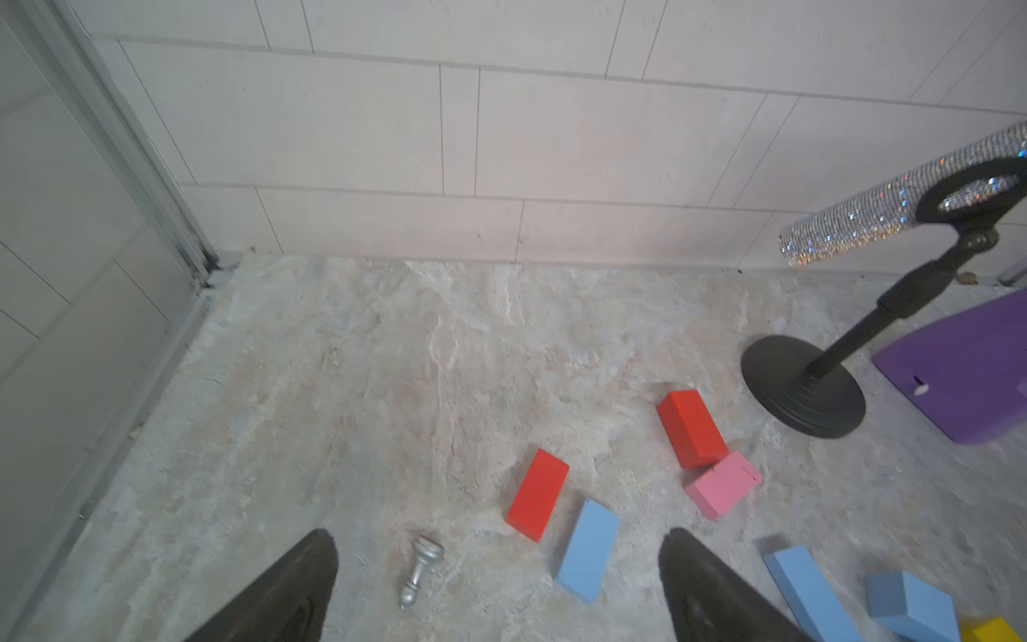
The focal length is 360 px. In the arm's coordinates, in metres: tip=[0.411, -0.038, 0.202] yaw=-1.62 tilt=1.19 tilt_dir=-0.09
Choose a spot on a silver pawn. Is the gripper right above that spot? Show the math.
Silver pawn: at (429, 551)
Where the gripper would land: (474, 619)
Offset right in the image ≈ -0.033 m
Offset up in the image ≈ 0.032 m
Image right, in the arm's axes = (cos(yaw), sin(yaw)) = (cos(-1.62), sin(-1.62)) = (-0.049, -0.999)
Image up, in the arm's axes = (-sin(yaw), cos(yaw)) = (0.999, -0.049)
Move = offset right × image right + offset up × image up = -0.033 × (-0.049, -0.999) + 0.032 × (0.999, -0.049) = (0.034, 0.031) m
Goal = tip + move = (0.411, -0.038) + (0.034, 0.031) = (0.445, -0.007) m
Length of the move = √(0.034² + 0.031²) = 0.046 m
Lined up (within 0.02 m)? 0.046 ≥ 0.02, so no
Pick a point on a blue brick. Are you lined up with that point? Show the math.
Blue brick: at (583, 569)
Where the gripper would land: (474, 619)
Offset right in the image ≈ 0.073 m
Offset up in the image ≈ 0.025 m
Image right, in the arm's axes = (cos(yaw), sin(yaw)) = (cos(-1.62), sin(-1.62)) = (-0.049, -0.999)
Image up, in the arm's axes = (-sin(yaw), cos(yaw)) = (0.999, -0.049)
Move = offset right × image right + offset up × image up = 0.073 × (-0.049, -0.999) + 0.025 × (0.999, -0.049) = (0.021, -0.074) m
Goal = tip + move = (0.411, -0.038) + (0.021, -0.074) = (0.432, -0.112) m
Length of the move = √(0.021² + (-0.074)²) = 0.077 m
Lined up (within 0.02 m)? 0.077 ≥ 0.02, so no
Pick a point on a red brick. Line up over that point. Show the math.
Red brick: at (700, 449)
Where the gripper would land: (474, 619)
Offset right in the image ≈ 0.179 m
Offset up in the image ≈ 0.103 m
Image right, in the arm's axes = (cos(yaw), sin(yaw)) = (cos(-1.62), sin(-1.62)) = (-0.049, -0.999)
Image up, in the arm's axes = (-sin(yaw), cos(yaw)) = (0.999, -0.049)
Move = offset right × image right + offset up × image up = 0.179 × (-0.049, -0.999) + 0.103 × (0.999, -0.049) = (0.094, -0.184) m
Goal = tip + move = (0.411, -0.038) + (0.094, -0.184) = (0.505, -0.222) m
Length of the move = √(0.094² + (-0.184)²) = 0.207 m
Lined up before moving (within 0.02 m)? 0.207 ≥ 0.02, so no
